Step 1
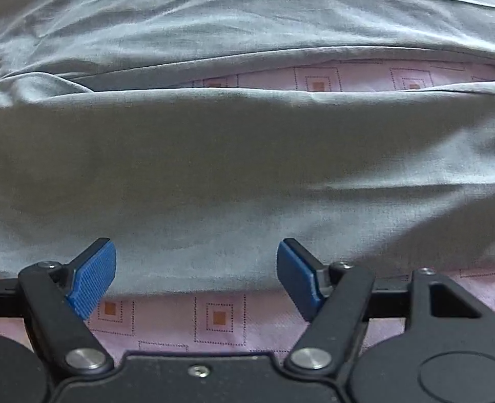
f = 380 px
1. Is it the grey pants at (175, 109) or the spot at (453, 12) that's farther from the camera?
The spot at (453, 12).
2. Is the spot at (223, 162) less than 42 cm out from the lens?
Yes.
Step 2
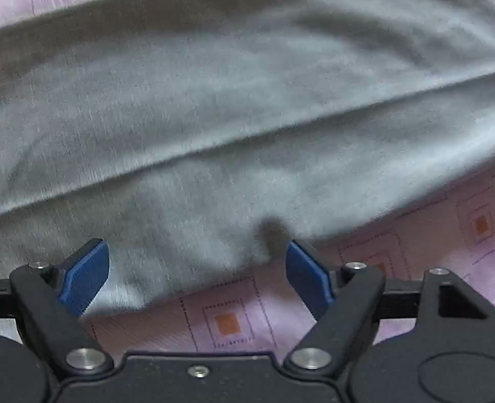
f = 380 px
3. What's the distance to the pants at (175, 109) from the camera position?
18.6 cm.
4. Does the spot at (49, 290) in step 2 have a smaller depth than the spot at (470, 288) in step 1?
Yes.
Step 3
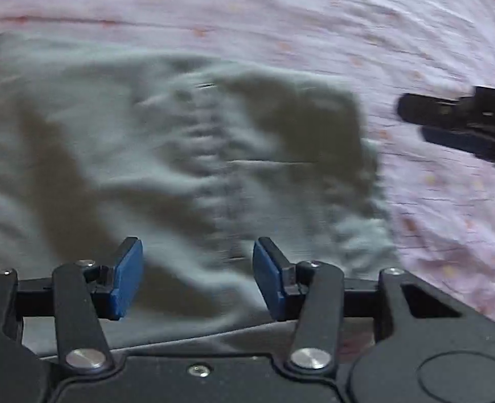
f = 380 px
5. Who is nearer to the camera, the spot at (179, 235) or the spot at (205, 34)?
The spot at (179, 235).
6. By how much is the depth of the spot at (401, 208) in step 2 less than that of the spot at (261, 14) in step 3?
15.1 cm.
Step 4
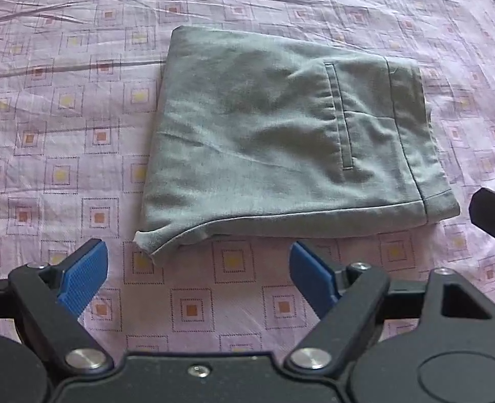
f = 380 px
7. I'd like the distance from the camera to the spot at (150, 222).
32.1 cm.
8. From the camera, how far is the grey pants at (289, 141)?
35.5 cm.
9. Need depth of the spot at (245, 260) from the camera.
33.8 cm.
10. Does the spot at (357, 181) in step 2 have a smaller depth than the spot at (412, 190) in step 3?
Yes.
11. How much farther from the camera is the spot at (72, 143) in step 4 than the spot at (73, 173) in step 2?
17.7 cm.
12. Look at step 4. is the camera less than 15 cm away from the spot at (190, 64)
No.
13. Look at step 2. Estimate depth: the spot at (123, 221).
17.3 cm.
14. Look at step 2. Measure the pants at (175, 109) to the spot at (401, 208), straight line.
13.0 cm.
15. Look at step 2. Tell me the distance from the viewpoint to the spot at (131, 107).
18.2 cm.
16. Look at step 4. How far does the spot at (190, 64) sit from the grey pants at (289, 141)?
12.8 cm.
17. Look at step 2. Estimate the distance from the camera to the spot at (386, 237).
19.1 cm.
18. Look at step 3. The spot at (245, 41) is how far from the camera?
32.2 cm.
